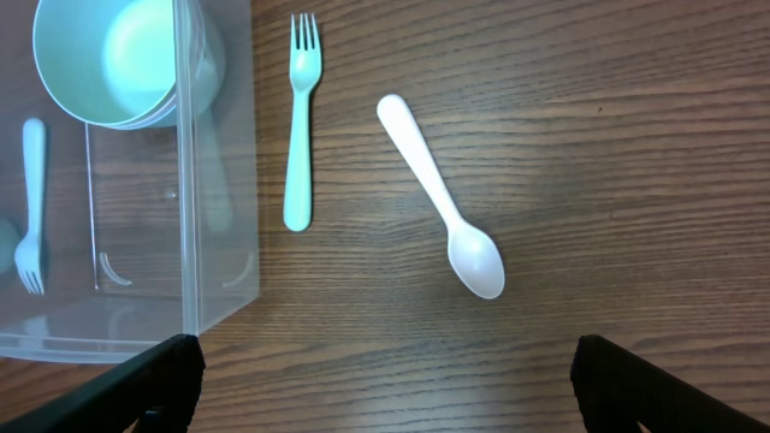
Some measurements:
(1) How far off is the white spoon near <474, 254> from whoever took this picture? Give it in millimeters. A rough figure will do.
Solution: Close to 268 millimeters.
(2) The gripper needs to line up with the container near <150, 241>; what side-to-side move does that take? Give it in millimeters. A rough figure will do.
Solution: Something like 198 millimeters to the left.
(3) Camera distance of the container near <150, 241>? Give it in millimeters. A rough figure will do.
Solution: About 331 millimeters from the camera.
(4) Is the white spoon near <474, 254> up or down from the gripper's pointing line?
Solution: It's down.
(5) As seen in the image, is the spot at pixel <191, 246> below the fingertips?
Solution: No.
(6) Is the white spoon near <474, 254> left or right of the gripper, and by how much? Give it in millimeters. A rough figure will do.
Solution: I'd say 63 millimeters to the right.
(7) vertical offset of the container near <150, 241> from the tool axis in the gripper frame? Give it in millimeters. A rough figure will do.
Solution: The gripper should go 86 millimeters down.
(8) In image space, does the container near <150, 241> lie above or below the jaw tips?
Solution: The container near <150, 241> appears above the jaw tips in the photo.
